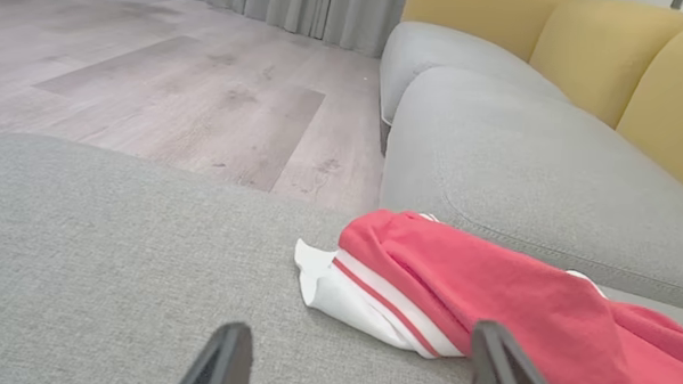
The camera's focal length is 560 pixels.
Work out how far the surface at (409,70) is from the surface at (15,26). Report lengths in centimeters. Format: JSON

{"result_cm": 140}

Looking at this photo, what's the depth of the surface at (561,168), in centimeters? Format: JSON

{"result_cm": 82}

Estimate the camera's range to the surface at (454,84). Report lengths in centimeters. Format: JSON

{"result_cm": 132}

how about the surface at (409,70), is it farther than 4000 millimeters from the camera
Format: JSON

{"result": false}

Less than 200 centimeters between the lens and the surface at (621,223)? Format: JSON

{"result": true}

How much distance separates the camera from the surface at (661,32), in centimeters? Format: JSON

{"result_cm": 160}

